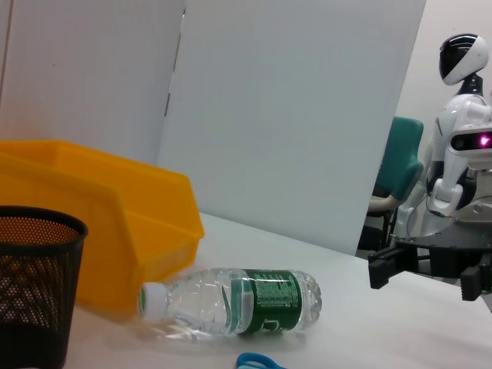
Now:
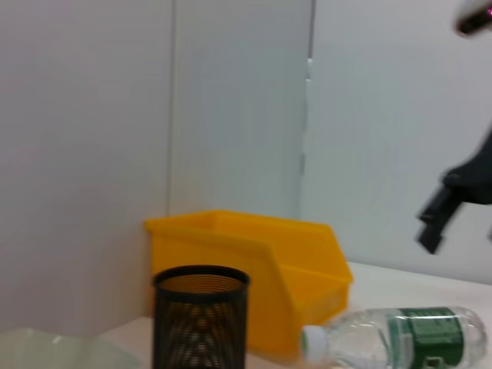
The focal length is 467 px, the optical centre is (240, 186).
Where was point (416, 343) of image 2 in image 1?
[256, 305]
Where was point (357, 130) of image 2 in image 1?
[229, 81]
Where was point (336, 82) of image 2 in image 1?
[215, 25]
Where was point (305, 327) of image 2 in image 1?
[146, 284]
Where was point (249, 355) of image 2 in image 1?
[80, 311]
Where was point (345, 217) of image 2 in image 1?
[204, 168]
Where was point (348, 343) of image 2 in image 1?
[190, 302]
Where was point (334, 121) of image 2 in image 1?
[207, 66]
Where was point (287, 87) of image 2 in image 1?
[162, 17]
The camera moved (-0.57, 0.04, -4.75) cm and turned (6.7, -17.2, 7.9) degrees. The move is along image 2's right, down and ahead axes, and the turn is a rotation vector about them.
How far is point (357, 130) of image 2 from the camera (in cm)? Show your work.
Same point in image 1: (229, 81)
Lens distortion: small
Without the rotation = (229, 81) rotated by (-6.7, 17.2, -7.9) degrees = (360, 127)
Disparity in x = 360 − 357 = 3 px, too small to triangulate
Depth ≈ 87.1 cm
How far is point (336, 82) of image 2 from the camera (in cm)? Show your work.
Same point in image 1: (215, 25)
Lens distortion: small
Without the rotation = (215, 25) rotated by (-6.7, 17.2, -7.9) degrees = (337, 76)
Disparity in y = 76 − 82 = -6 px, too small to triangulate
Depth ≈ 88.6 cm
